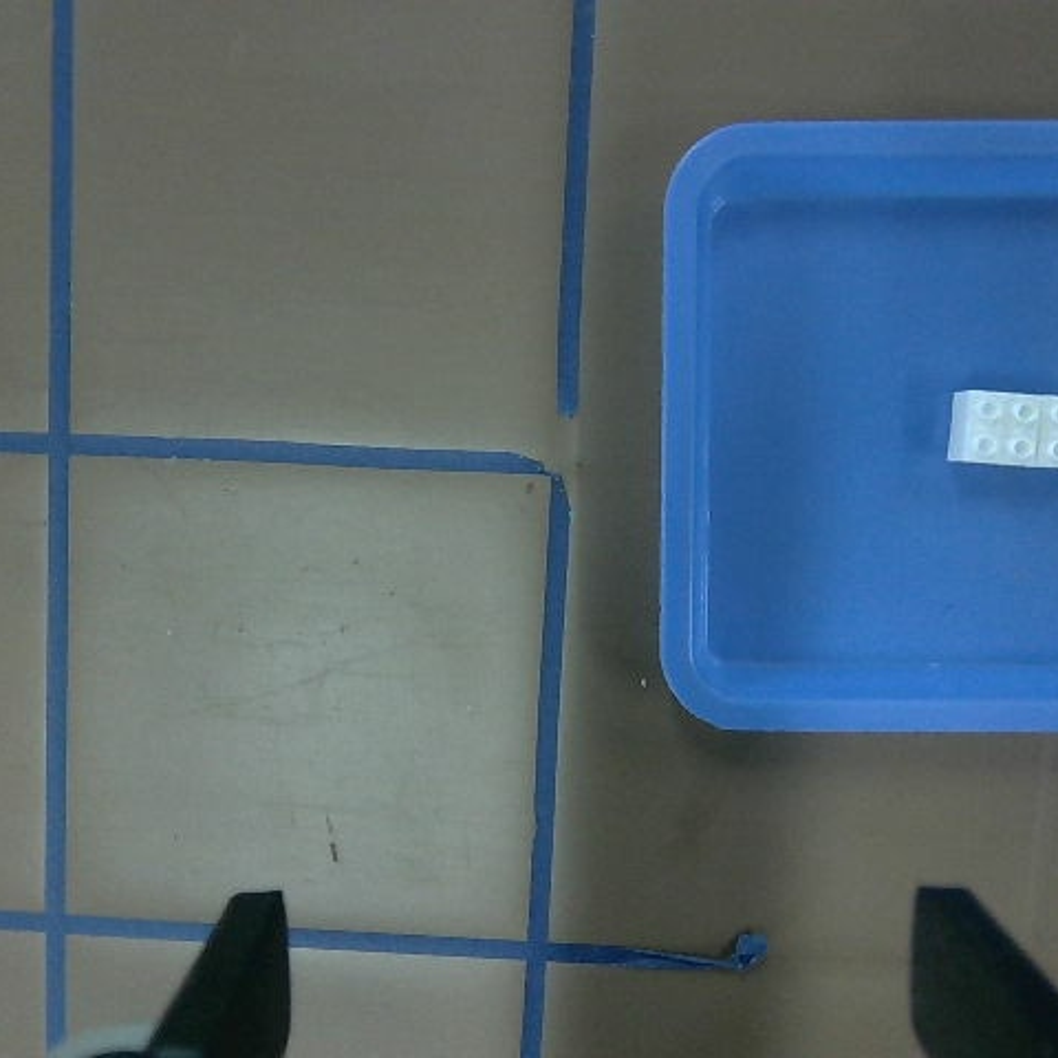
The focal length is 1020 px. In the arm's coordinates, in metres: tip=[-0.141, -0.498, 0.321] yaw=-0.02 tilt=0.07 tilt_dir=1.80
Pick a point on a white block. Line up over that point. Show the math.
White block: at (1052, 430)
Spot straight below the gripper: (569, 621)
Error right in the picture ≈ 0.215 m
Error up in the picture ≈ 0.085 m
Picture right, in the arm's axes = (cos(yaw), sin(yaw)) = (cos(-0.02), sin(-0.02)) = (1.000, -0.020)
Picture up, in the arm's axes = (-sin(yaw), cos(yaw)) = (0.020, 1.000)
Move = error right * picture right + error up * picture up = 0.215 * (1.000, -0.020) + 0.085 * (0.020, 1.000) = (0.217, 0.081) m
Target = tip + move = (-0.141, -0.498) + (0.217, 0.081) = (0.076, -0.417) m
Length of the move = sqrt(0.217^2 + 0.081^2) = 0.232 m
Lined up already (within 0.02 m)? 0.232 >= 0.02, so no
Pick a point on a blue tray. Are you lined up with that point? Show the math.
Blue tray: at (860, 583)
Spot straight below the gripper: (569, 621)
Error right in the picture ≈ 0.138 m
Error up in the picture ≈ 0.016 m
Picture right, in the arm's axes = (cos(yaw), sin(yaw)) = (cos(-0.02), sin(-0.02)) = (1.000, -0.020)
Picture up, in the arm's axes = (-sin(yaw), cos(yaw)) = (0.020, 1.000)
Move = error right * picture right + error up * picture up = 0.138 * (1.000, -0.020) + 0.016 * (0.020, 1.000) = (0.138, 0.013) m
Target = tip + move = (-0.141, -0.498) + (0.138, 0.013) = (-0.003, -0.485) m
Length of the move = sqrt(0.138^2 + 0.013^2) = 0.139 m
Lined up (within 0.02 m)? 0.139 >= 0.02, so no
